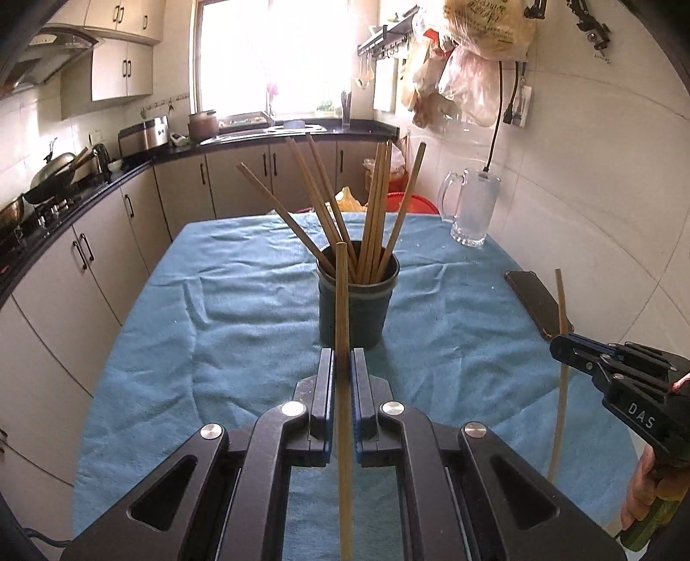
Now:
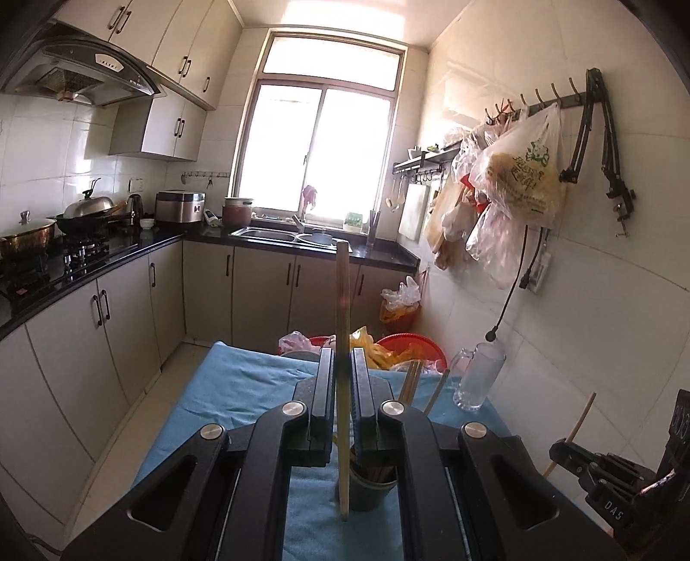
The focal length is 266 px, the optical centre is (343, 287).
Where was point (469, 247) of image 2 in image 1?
[442, 89]
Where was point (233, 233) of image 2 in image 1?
[202, 143]
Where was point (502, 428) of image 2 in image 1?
[510, 263]
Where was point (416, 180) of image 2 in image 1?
[384, 56]
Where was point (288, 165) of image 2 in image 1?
[247, 69]
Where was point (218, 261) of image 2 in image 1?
[192, 173]
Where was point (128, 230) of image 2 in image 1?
[98, 178]
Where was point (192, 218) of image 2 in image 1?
[158, 142]
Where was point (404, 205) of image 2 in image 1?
[375, 81]
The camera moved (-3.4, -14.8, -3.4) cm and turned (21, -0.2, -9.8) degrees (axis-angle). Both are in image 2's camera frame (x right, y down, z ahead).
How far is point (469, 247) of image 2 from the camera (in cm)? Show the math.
In image 1: (442, 89)
Lens distortion: too large to triangulate
Estimated depth ≈ 75.4 cm
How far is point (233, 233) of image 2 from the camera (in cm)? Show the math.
In image 1: (202, 143)
Lens distortion: too large to triangulate
Estimated depth ≈ 154.8 cm
